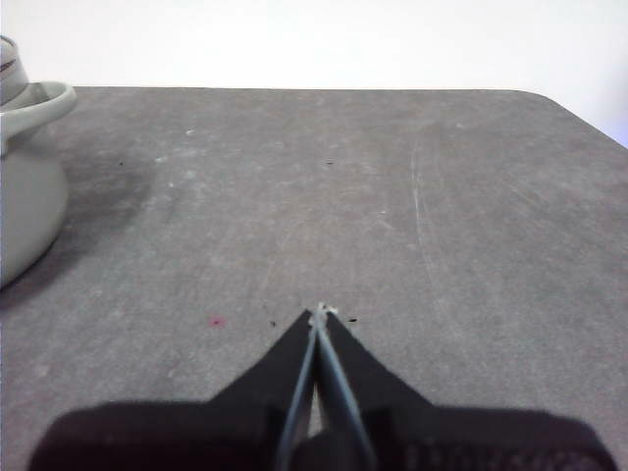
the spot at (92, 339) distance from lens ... 27.1 centimetres
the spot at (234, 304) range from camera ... 30.0 centimetres
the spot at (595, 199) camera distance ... 43.6 centimetres
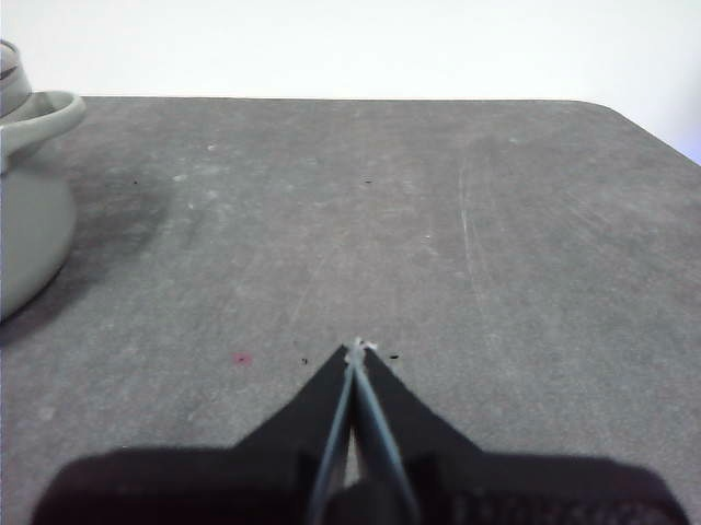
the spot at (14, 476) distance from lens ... 22.1 centimetres
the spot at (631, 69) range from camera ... 71.1 centimetres
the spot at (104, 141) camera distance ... 55.3 centimetres
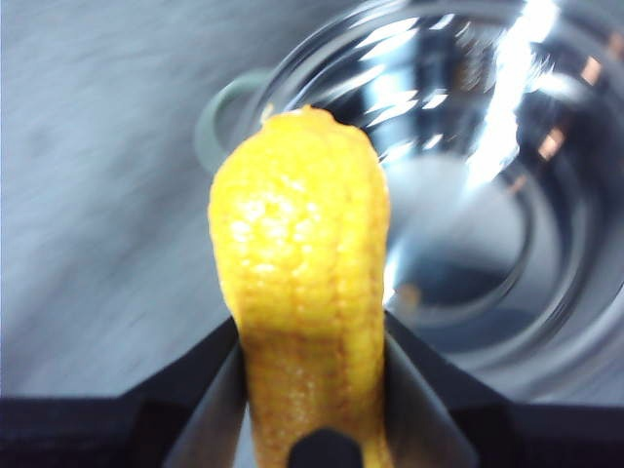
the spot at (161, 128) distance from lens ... 44.9 centimetres
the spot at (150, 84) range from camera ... 46.8 centimetres
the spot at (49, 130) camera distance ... 48.0 centimetres
